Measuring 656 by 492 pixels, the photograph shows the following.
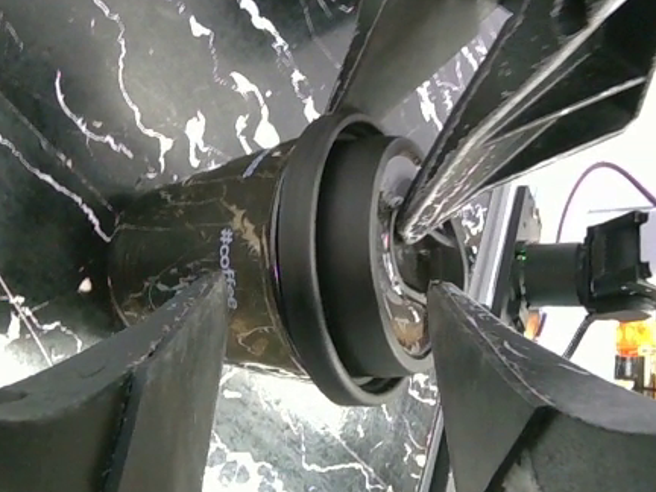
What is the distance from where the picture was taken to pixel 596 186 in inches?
33.90

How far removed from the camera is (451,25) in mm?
187

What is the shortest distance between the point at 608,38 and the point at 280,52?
189 millimetres

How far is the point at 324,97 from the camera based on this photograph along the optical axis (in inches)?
13.36

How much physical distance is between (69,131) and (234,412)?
140 millimetres

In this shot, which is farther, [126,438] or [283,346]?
[283,346]

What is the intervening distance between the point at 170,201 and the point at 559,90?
12.4 centimetres

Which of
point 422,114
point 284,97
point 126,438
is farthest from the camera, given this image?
point 422,114

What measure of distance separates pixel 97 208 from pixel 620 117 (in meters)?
0.179

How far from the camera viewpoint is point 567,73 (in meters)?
0.157

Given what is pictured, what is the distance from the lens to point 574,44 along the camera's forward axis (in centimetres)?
12.8

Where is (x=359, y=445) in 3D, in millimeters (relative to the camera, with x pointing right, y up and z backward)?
(18, -118, -355)

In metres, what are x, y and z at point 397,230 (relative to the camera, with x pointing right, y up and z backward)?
(0.020, 0.005, -0.173)

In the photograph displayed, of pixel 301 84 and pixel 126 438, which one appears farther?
pixel 301 84

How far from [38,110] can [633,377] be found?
12.962ft

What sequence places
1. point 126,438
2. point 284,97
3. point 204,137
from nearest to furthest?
point 126,438 → point 204,137 → point 284,97

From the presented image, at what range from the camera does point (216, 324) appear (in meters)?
0.132

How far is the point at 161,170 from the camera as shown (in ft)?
0.793

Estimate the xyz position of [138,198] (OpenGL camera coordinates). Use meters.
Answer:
(-0.070, 0.018, -0.221)

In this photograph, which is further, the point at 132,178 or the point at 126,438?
the point at 132,178

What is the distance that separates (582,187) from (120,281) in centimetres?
77.8

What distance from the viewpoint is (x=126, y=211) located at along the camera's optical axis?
0.721 feet

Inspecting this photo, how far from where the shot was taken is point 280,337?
0.161m
